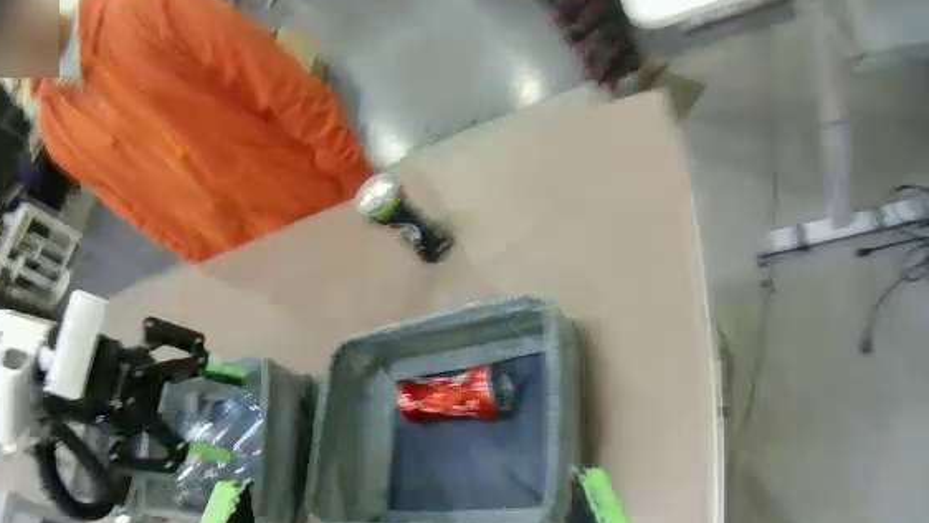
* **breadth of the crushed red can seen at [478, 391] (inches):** 2
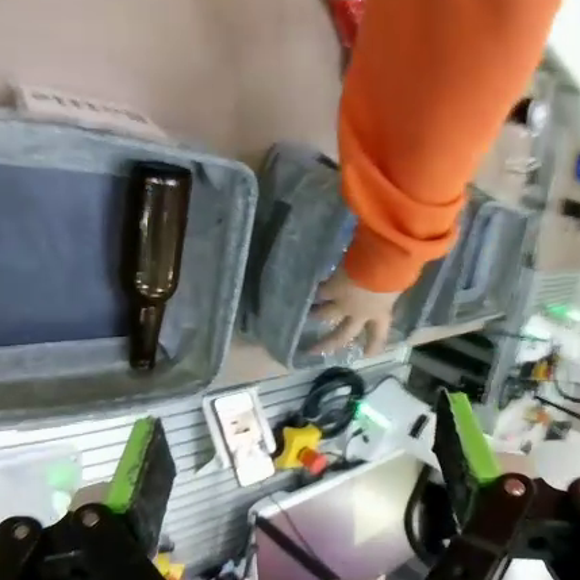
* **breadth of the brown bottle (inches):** 2
